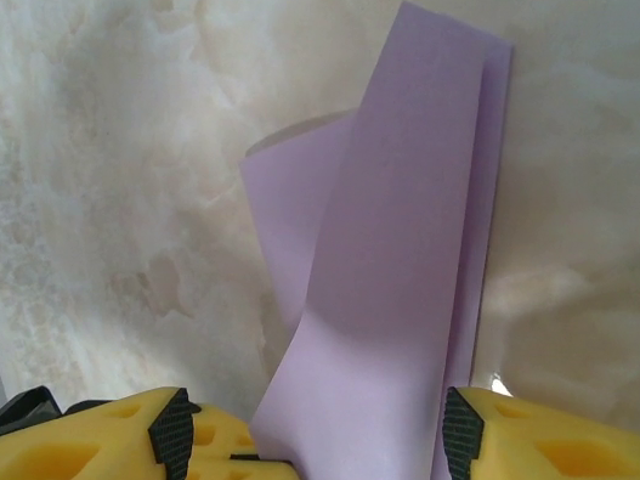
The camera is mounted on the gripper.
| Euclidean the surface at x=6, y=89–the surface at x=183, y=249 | 0.20 metres |
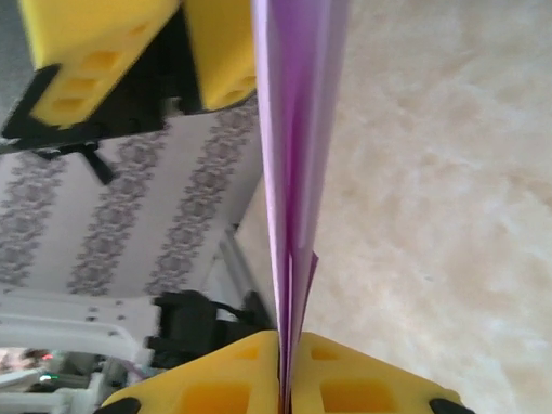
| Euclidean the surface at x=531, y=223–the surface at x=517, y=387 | 0.10 metres |
